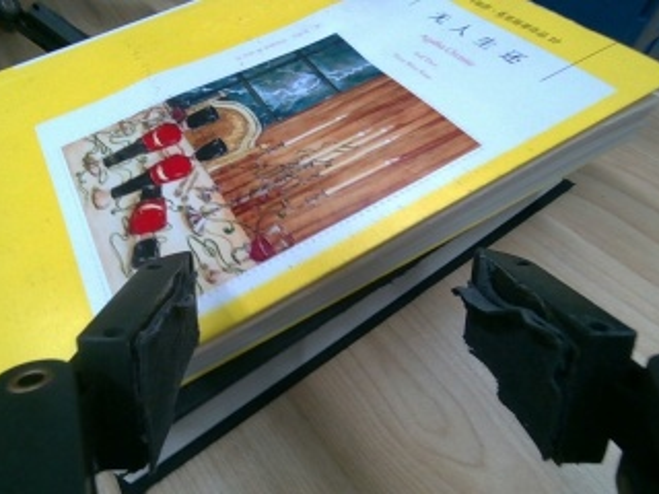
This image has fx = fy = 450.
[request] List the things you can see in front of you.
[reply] Two stacked books, a wooden surface, your gripper fingers.
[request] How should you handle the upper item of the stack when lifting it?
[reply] Grip it firmly by the spine or closed edges, keeping it level.
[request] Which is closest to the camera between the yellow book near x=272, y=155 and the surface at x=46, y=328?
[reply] The surface at x=46, y=328
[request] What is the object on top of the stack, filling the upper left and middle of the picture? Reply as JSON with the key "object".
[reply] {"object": "yellow book"}
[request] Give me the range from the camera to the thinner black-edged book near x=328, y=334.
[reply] Roughly 162 millimetres
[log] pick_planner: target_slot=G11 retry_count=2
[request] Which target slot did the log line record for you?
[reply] G11
